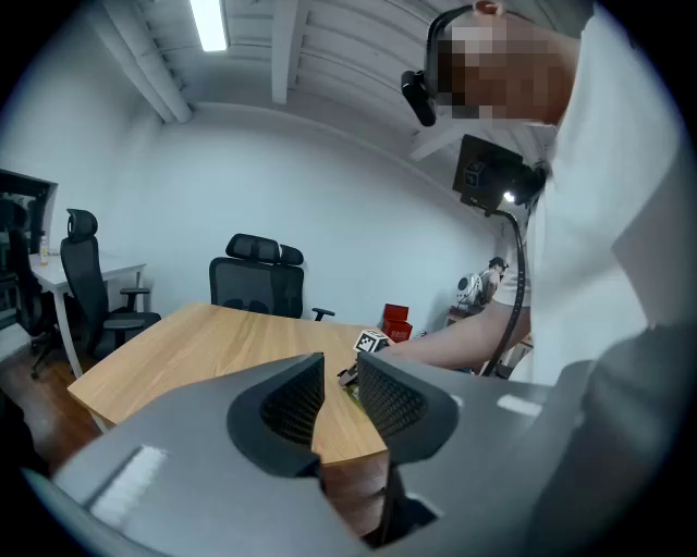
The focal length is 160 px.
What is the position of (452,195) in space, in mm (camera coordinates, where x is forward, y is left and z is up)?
(1643, -1239, 973)

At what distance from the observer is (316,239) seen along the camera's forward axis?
1336mm

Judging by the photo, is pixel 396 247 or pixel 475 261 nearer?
pixel 396 247

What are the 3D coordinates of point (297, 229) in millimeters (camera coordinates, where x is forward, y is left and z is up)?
(1277, 407, 392)

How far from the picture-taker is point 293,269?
1.279m

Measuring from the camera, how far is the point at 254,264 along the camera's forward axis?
898 millimetres

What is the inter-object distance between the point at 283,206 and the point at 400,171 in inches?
46.27

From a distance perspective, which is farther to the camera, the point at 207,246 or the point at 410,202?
the point at 410,202

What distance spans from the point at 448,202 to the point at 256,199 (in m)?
2.017

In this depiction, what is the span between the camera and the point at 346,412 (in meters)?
0.350

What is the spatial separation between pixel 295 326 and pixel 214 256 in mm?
975

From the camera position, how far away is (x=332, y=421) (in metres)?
0.316

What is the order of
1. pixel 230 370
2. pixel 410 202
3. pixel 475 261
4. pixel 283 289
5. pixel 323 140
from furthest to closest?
pixel 475 261, pixel 410 202, pixel 323 140, pixel 283 289, pixel 230 370

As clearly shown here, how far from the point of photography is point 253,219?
1154 millimetres

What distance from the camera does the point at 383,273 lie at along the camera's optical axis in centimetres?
157.7

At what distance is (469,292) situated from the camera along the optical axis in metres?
1.470

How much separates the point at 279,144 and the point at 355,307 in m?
1.602

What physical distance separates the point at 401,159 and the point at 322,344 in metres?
1.731

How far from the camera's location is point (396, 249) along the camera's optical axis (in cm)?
157.8

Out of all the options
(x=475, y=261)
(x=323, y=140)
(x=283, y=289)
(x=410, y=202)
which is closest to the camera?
(x=283, y=289)

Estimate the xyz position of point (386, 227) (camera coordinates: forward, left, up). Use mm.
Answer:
(1503, -361, 468)

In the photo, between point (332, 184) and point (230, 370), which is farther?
point (332, 184)

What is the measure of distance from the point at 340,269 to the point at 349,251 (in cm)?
17.2
